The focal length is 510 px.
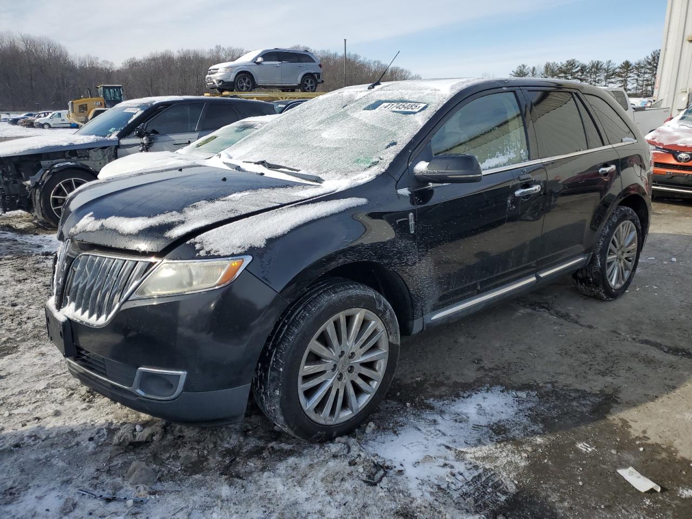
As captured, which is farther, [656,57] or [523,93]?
[656,57]

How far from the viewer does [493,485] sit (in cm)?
227

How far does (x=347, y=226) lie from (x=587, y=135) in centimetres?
251

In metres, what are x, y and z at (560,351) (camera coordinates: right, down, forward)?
(1.54, 0.66, 3.65)

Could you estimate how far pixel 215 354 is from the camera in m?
2.08

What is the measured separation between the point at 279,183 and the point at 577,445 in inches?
80.9

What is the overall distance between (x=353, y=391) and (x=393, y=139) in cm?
139

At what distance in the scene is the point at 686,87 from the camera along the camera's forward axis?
12.5 metres

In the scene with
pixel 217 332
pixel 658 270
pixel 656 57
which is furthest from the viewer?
pixel 656 57

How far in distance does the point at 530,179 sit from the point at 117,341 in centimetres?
262

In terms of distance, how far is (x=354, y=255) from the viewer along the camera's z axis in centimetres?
248

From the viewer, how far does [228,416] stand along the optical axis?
86.7 inches

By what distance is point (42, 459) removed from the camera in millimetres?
2385

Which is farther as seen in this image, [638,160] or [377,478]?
[638,160]

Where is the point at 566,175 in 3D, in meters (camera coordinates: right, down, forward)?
(1.56, -0.59, 3.61)

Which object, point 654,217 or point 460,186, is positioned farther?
point 654,217

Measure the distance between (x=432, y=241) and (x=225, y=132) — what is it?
470 cm

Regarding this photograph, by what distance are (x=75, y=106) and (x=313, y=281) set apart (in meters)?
41.5

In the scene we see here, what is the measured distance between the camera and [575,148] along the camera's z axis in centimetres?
376

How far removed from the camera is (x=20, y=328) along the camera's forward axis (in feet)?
12.6

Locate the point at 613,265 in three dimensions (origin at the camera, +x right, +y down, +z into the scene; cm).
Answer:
(231, 5, 441)

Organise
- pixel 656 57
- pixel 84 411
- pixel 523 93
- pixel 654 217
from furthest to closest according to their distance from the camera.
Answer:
pixel 656 57 → pixel 654 217 → pixel 523 93 → pixel 84 411

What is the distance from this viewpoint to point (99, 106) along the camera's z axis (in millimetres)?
37406
